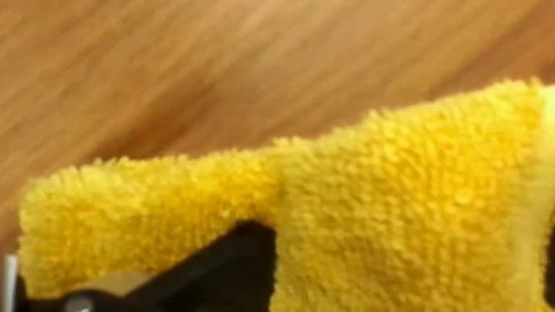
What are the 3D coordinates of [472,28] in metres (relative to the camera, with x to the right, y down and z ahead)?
(0.050, -0.033, 0.148)

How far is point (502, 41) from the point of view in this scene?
0.486ft

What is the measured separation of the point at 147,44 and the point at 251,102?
0.097 ft

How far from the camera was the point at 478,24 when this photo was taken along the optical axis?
148 mm

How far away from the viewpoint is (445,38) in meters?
0.148

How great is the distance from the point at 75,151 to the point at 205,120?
0.033 metres

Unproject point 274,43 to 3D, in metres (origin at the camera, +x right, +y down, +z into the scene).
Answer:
(-0.001, -0.029, 0.146)

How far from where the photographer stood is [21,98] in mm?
144

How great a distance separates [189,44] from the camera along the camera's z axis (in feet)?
0.477

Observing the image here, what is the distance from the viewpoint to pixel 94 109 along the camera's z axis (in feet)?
0.476

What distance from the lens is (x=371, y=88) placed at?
0.147 m

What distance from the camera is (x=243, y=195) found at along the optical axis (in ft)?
0.446

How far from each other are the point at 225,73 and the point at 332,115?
0.095ft

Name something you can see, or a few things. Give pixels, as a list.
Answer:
- towel (414, 209)
